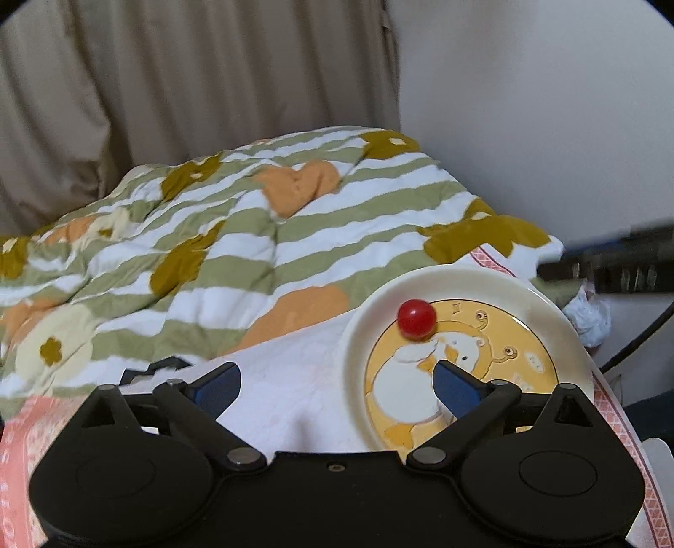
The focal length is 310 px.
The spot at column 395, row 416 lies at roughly 8.4 inches from the camera.
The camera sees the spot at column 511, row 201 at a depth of 30.3 inches.
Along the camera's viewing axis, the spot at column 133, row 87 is 30.6 inches out.
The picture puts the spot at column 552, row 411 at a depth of 2.8 inches.
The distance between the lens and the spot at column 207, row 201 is 30.8 inches.
